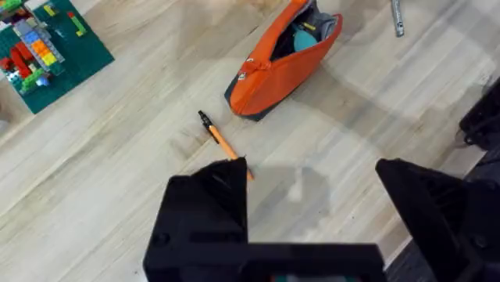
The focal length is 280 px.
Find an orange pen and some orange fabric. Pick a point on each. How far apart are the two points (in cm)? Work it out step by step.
Orange pen: at (207, 122), depth ≈ 47.9 cm
Orange fabric: at (275, 77), depth ≈ 42.6 cm
Difference in the image plane ≈ 12.6 cm
Depth difference = 47.9 − 42.6 = 5.3 cm
Straight-line distance = √(difference in the image plane² + depth difference²) = √(12.6² + 5.3²) = 13.7 cm
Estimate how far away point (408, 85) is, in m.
0.516
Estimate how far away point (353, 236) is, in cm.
47.1
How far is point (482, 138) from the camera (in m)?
0.497
